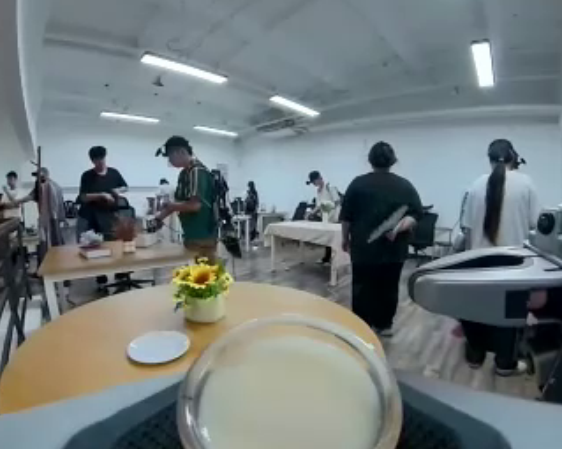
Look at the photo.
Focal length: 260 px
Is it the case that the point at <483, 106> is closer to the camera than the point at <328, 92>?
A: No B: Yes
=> B
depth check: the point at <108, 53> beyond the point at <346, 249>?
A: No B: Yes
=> B
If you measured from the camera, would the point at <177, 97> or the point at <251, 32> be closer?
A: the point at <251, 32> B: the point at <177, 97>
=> A
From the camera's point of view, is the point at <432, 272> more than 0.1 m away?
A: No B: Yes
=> B
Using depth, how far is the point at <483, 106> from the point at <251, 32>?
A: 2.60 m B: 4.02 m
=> B
